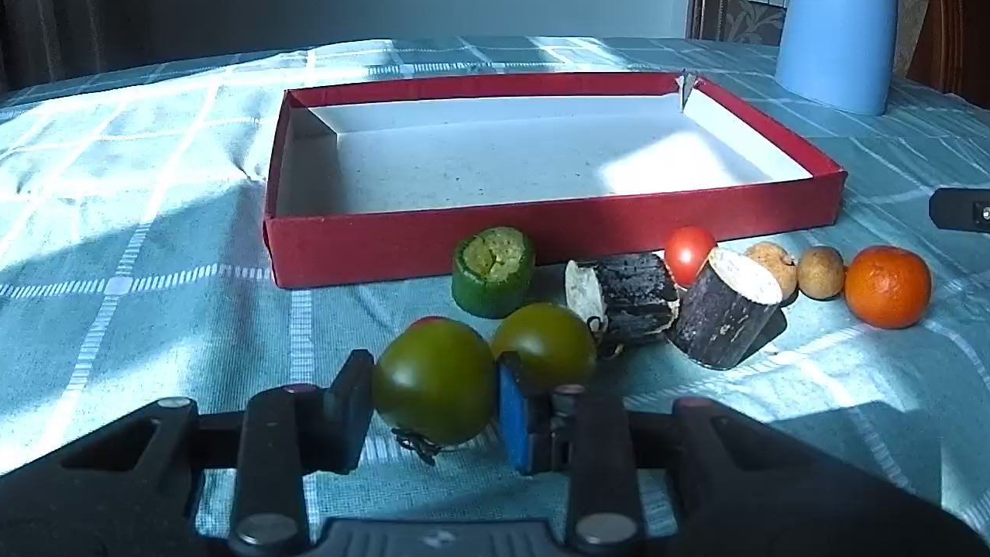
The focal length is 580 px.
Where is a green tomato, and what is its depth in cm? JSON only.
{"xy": [434, 380], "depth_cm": 13.8}
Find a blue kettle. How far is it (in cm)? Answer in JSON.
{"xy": [839, 34], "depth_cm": 49.4}
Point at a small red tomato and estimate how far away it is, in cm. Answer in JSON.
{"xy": [688, 247], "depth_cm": 23.7}
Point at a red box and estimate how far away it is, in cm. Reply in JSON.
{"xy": [383, 174], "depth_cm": 33.4}
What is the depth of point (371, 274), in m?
0.24
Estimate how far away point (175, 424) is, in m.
0.08
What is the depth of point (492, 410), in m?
0.14
